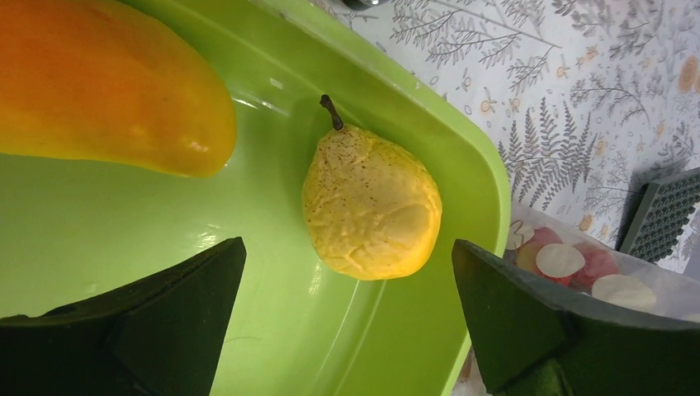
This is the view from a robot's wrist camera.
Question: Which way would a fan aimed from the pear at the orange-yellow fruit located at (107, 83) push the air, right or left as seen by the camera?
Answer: left

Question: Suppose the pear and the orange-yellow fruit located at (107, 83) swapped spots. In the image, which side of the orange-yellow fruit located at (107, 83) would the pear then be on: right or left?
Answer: left

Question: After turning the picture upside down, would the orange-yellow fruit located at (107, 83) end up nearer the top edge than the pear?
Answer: no

